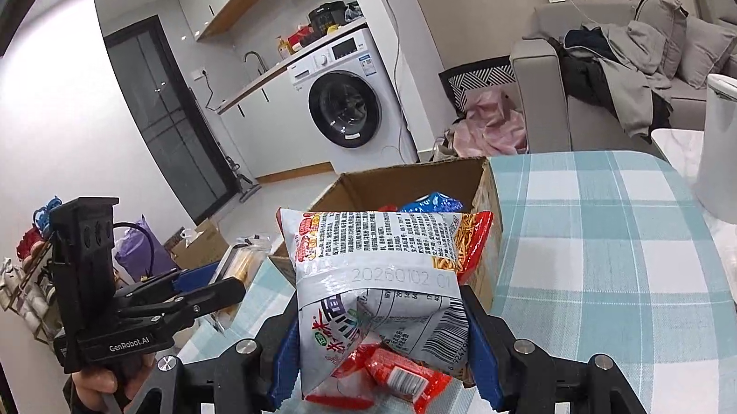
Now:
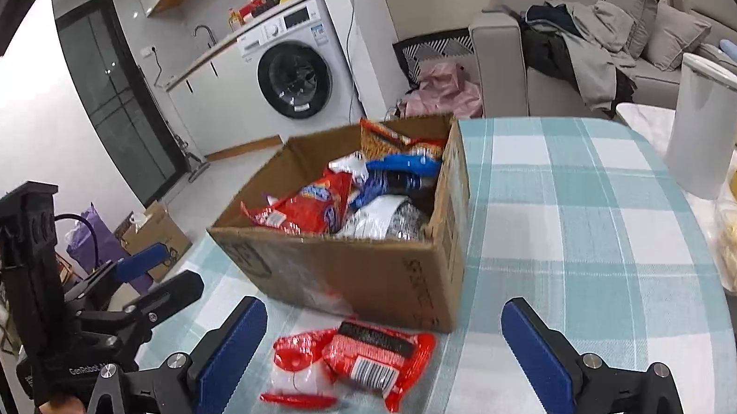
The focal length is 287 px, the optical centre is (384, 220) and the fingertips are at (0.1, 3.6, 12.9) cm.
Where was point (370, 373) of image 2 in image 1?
[403, 381]
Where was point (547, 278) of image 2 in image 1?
[566, 307]
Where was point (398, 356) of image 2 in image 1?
[429, 367]
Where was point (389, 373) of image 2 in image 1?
[420, 381]
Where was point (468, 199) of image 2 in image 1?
[500, 234]
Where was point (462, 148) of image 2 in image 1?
[494, 188]
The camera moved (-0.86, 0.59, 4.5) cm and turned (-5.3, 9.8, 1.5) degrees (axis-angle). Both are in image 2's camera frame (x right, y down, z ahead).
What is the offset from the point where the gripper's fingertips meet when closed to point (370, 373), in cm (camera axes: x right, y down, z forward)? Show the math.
In image 1: (403, 381)
Lens distortion: too large to triangulate
Depth by eye ≈ 19.7 cm
Right of the camera ≈ -1.1 cm
Down from the camera ≈ 11.7 cm
From the fingertips = (right, down, depth) - fingertips = (-1.1, 11.7, 19.7) - (0.1, 3.6, 12.9) = (-1.2, 8.1, 6.8) cm
If I closed now, would that point be between the fingertips? no
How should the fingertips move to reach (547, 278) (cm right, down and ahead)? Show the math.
In image 1: (566, 307)
Lens distortion: too large to triangulate
Depth by eye ≈ 24.2 cm
Right of the camera ≈ 15.9 cm
Down from the camera ≈ 5.6 cm
From the fingertips = (right, down, depth) - fingertips = (15.9, 5.6, 24.2) - (0.1, 3.6, 12.9) = (15.8, 2.0, 11.3) cm
If I closed now, would that point be between the fingertips? no
